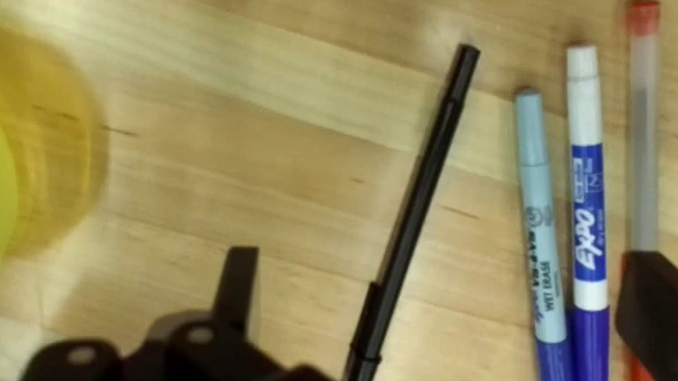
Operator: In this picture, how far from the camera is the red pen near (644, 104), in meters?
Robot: 0.220 meters.
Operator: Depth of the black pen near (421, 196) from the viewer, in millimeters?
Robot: 225 millimeters.
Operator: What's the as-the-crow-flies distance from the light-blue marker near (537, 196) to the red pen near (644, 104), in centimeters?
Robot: 4.6 centimeters.
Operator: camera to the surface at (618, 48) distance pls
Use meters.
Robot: 0.215 meters.
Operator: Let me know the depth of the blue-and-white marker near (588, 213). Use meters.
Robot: 0.221 meters.
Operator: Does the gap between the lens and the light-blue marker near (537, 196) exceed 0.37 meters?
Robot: No.
